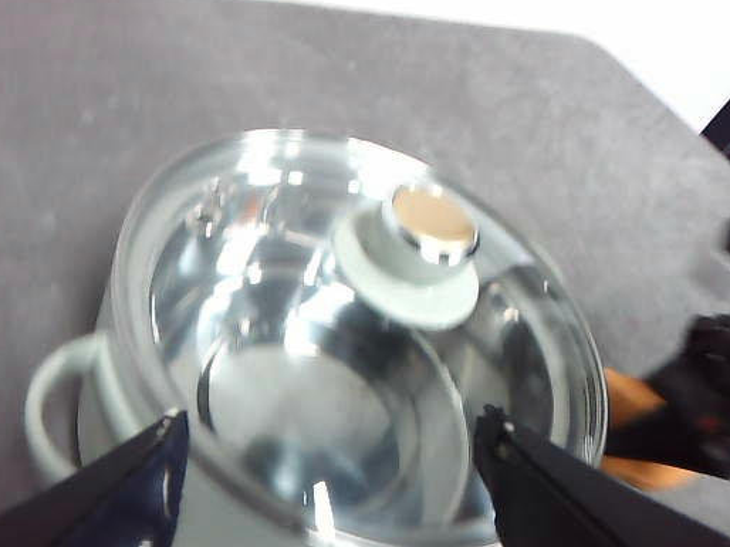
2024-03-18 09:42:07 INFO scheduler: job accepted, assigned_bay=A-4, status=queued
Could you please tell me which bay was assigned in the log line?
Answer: A-4
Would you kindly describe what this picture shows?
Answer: A pale green pot with a shiny inside and a clear lid stands on a grey surface, with dark gripper fingers at the bottom and a blurry black and orange object at the right.
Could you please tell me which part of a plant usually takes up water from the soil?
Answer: The roots
how far forward along the tool axis is the lid seen at (297, 300) relative to the finger tips
Use cm.
Answer: 26.7 cm
Is the knob seen at (416, 249) to the gripper's left or to its right?
Answer: right
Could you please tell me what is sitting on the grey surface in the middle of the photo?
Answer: A pale green pot with a glass lid is on the grey surface.
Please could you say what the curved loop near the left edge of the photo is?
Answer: It is a pale green side handle of the pot.
What is the remaining forward travel for the fingers to reach the knob seen at (416, 249) in cm?
Answer: 13.5 cm
Tell me which way, left or right, the TCP should go for the lid seen at (297, 300).
Answer: left
